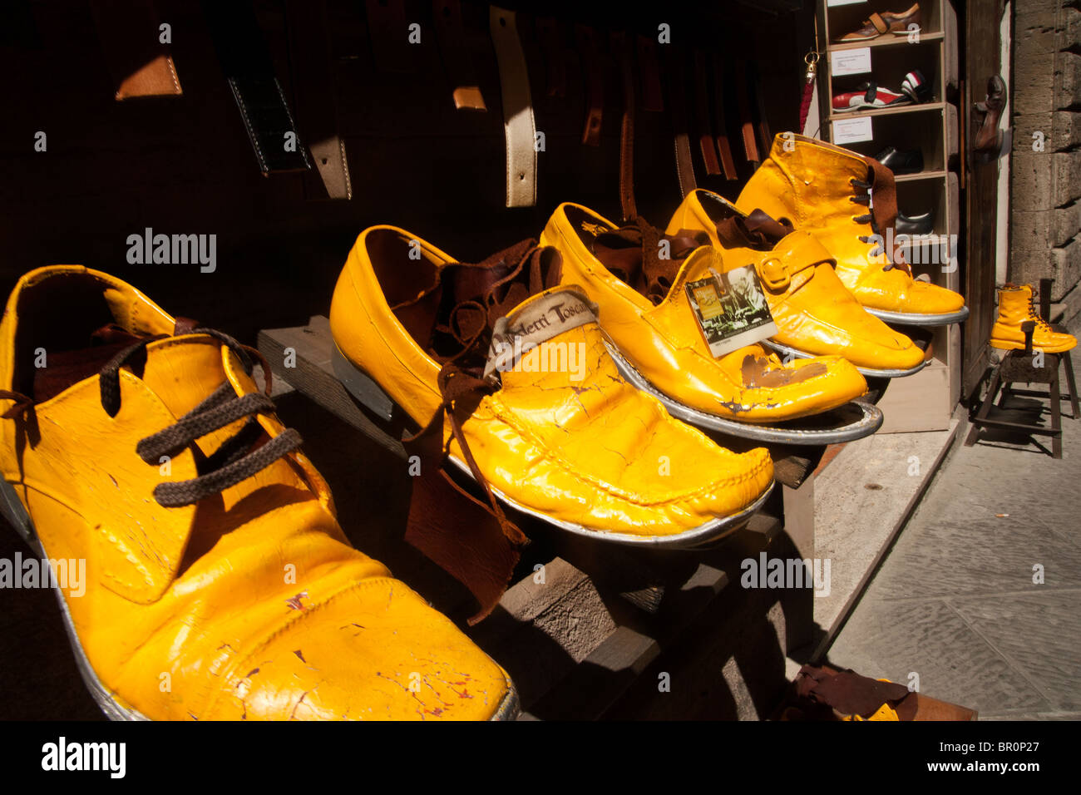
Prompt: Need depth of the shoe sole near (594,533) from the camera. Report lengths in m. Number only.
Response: 0.453

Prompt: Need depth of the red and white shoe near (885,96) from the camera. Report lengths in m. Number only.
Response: 1.750

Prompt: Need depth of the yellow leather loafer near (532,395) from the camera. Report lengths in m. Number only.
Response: 0.490

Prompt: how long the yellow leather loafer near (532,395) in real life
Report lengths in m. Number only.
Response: 0.304

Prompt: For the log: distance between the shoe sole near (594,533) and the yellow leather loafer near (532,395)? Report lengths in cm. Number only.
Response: 9.8

